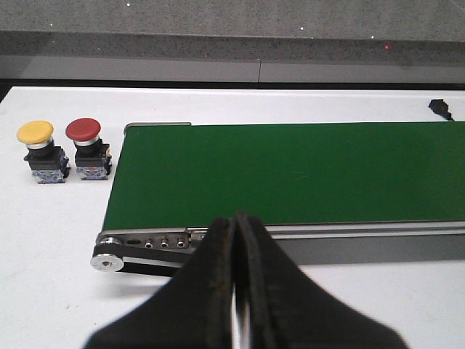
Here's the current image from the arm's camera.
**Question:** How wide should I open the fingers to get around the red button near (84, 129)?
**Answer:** about 3.7 cm

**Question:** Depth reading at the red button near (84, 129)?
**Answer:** about 41.5 cm

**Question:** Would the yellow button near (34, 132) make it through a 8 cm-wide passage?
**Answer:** yes

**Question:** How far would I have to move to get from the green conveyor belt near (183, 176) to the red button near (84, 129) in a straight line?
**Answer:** about 13.8 cm

